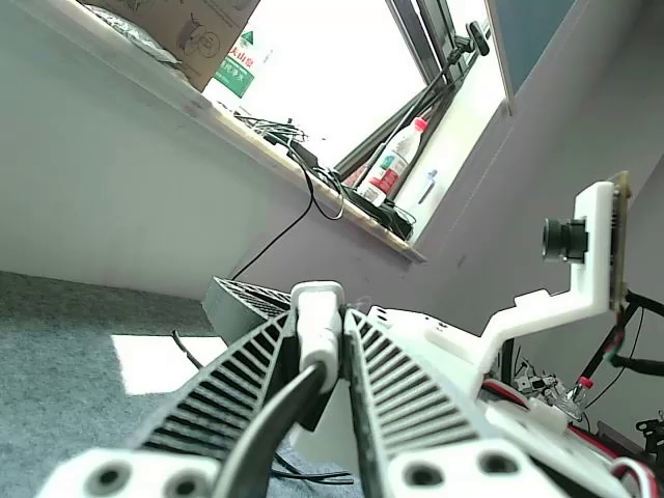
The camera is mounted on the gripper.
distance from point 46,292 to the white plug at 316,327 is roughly 0.348 meters
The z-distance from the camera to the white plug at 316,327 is 0.120 meters.
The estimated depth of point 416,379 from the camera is 0.096 meters.
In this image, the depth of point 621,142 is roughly 1.579 meters.
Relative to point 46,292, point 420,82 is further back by 0.694 meters.
